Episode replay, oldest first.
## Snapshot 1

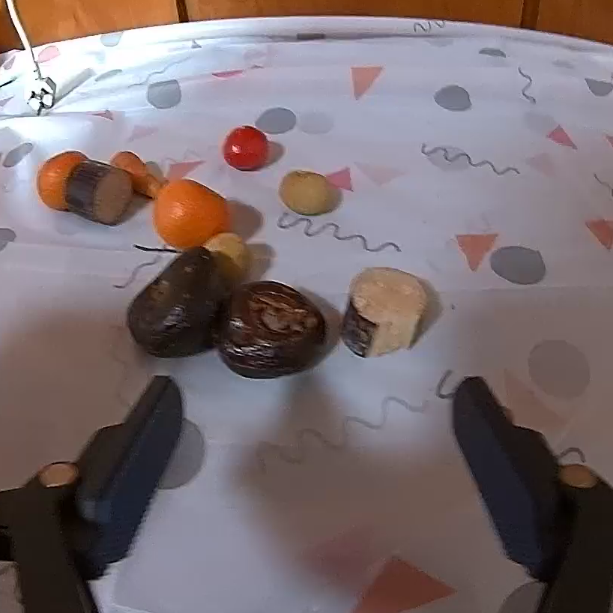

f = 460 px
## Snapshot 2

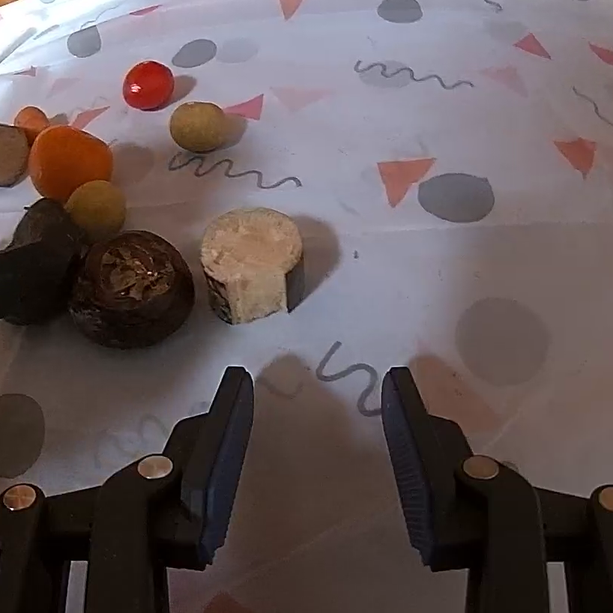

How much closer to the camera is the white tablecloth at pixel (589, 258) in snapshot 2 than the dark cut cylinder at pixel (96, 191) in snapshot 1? 8.2 cm
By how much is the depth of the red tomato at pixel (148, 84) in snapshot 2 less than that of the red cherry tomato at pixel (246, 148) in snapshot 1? 5.0 cm
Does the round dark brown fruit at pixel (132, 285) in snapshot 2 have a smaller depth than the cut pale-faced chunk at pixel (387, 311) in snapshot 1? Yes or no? yes
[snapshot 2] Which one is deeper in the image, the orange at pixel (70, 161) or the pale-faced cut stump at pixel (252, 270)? the orange
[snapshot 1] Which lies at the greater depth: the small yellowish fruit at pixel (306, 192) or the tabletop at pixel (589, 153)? the tabletop
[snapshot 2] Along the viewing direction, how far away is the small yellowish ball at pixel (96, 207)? around 16.7 cm
